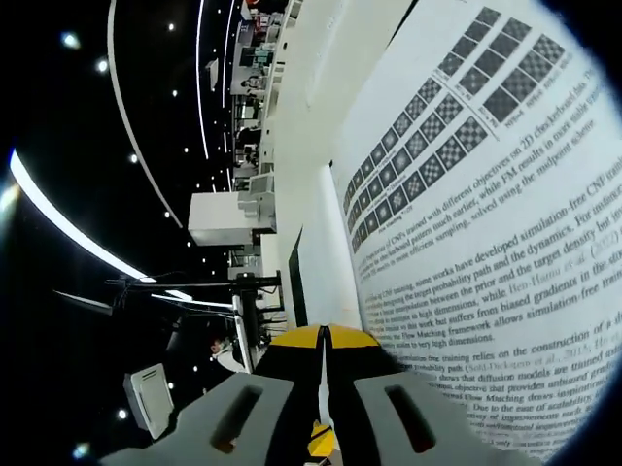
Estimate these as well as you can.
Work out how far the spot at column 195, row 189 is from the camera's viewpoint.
4.310 metres
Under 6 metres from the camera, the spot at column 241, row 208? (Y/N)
Y
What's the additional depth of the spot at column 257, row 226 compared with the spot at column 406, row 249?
3.959 metres
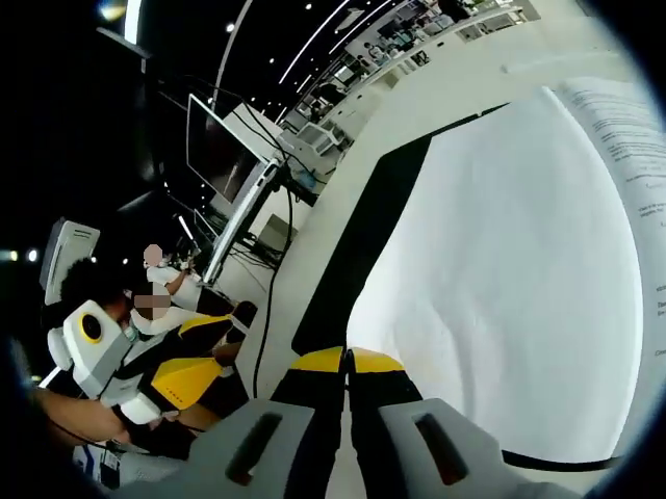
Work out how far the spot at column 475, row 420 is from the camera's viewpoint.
0.066 metres
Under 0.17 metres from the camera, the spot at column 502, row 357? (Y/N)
Y
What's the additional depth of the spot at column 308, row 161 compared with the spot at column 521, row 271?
3.182 metres
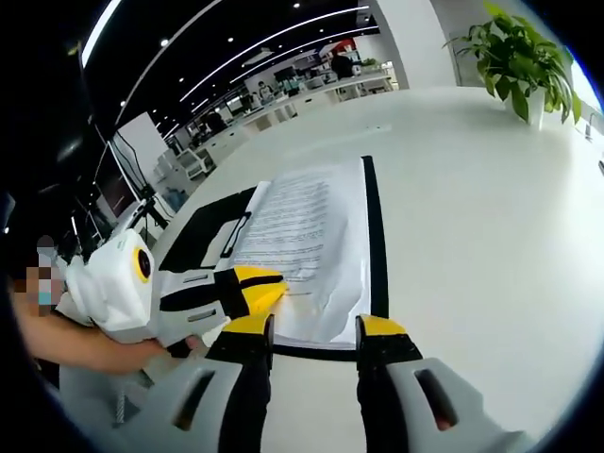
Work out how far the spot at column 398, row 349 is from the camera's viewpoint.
0.068 metres
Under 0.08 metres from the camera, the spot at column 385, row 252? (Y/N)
N
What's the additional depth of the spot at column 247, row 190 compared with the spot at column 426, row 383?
0.394 metres
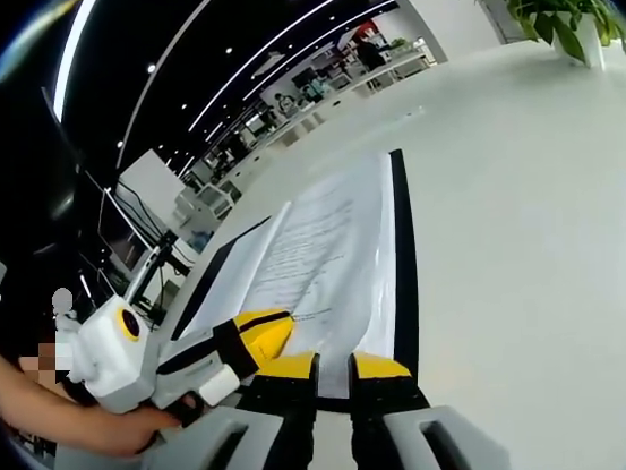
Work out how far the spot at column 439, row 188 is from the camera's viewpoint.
0.201 metres
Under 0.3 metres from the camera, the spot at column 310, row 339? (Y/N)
Y
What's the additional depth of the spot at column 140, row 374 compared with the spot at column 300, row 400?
0.044 metres
